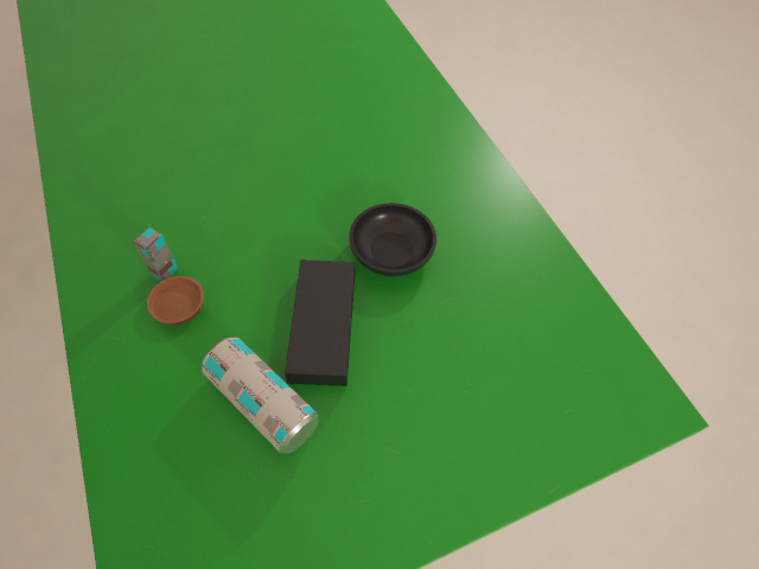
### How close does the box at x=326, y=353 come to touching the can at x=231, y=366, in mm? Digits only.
7

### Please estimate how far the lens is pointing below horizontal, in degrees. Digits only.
57

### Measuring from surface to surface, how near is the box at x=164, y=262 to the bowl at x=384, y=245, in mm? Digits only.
218

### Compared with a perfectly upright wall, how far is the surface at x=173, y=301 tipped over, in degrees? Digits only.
90

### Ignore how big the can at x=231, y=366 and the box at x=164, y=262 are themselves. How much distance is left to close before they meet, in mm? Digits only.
140

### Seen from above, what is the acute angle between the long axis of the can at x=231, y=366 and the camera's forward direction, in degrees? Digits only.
50

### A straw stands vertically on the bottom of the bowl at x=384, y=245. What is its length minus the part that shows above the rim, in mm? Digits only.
28

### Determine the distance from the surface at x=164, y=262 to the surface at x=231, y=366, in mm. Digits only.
182

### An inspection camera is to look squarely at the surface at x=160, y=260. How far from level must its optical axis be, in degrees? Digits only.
0

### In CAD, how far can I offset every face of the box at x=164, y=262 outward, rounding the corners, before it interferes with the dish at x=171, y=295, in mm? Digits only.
5

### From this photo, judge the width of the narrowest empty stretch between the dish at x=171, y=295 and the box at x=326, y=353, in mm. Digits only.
112

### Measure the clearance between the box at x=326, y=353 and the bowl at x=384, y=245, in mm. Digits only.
7

